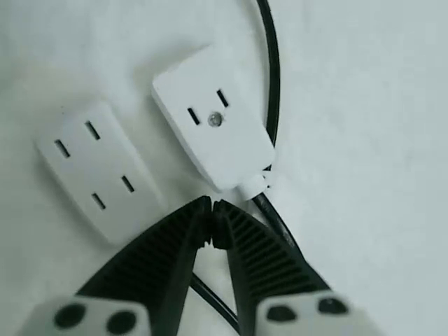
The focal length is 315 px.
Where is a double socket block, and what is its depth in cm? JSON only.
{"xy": [98, 169], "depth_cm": 13.0}
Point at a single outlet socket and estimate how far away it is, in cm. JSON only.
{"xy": [213, 137], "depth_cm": 12.9}
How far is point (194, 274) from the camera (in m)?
0.145
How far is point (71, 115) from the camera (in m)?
0.130
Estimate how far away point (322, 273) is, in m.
0.155
